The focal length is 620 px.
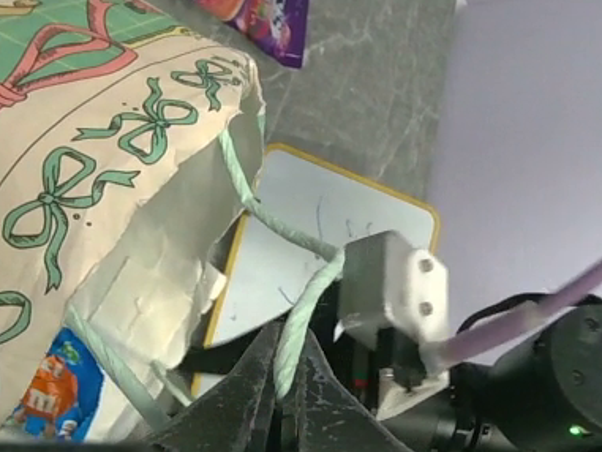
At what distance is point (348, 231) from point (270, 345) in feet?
1.60

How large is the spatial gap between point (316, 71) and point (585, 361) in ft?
1.67

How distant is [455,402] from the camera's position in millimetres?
302

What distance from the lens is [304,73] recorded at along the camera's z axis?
67.4 cm

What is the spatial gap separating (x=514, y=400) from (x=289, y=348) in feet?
0.62

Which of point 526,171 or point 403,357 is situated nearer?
point 403,357

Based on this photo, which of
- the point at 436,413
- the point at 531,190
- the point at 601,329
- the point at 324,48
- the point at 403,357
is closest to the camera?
the point at 403,357

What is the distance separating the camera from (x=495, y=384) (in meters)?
0.29

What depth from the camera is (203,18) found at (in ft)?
1.79

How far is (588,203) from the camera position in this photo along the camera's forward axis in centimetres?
87.7

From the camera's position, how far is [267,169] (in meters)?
0.58

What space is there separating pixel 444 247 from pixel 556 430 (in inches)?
29.35

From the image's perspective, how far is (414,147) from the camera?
91.6 centimetres

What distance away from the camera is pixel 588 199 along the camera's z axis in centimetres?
87.8

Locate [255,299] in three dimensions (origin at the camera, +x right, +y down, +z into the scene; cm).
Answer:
(-4.1, 6.7, 56.4)

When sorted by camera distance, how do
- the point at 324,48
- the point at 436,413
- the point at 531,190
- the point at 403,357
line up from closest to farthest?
the point at 403,357 → the point at 436,413 → the point at 324,48 → the point at 531,190

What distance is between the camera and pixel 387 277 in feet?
0.76

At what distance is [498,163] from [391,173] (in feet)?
0.69

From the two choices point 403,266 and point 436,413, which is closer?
point 403,266

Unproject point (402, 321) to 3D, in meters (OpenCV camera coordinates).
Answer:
(0.037, 0.035, 0.225)

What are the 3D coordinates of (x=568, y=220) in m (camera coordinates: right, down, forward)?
(0.388, -0.008, 0.888)

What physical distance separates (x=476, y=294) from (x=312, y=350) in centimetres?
87.0

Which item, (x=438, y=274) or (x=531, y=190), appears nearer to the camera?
(x=438, y=274)
